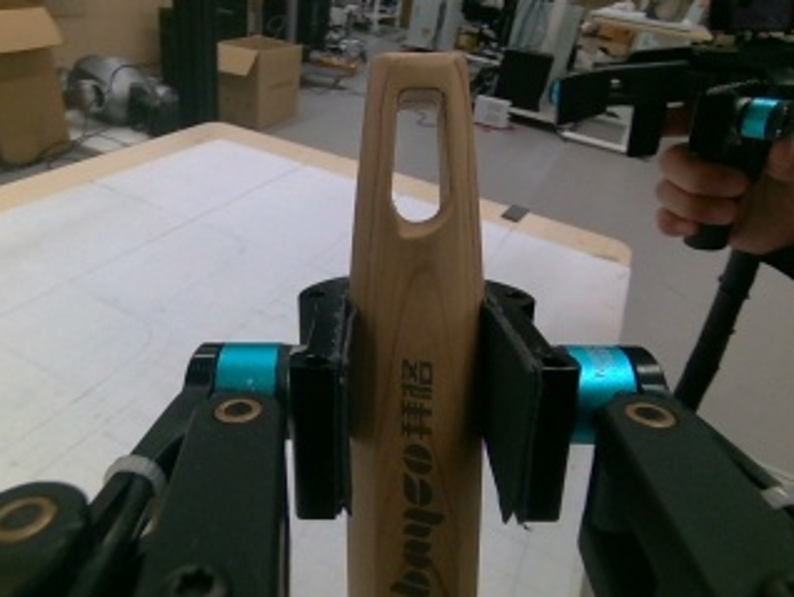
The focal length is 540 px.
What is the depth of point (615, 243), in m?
0.598
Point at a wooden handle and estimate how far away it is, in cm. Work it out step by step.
Pixel: (415, 283)
Edges: (355, 325), (477, 326)
Size in the image = √((477 - 355)² + (326 - 325)²) = 122 px
Real size ≈ 1.8 cm
Distance = focal length · real size / size in the image = 540 · 1.8 / 122 = 8.0 cm
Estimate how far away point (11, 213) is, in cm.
46.8
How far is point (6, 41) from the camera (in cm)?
178.5
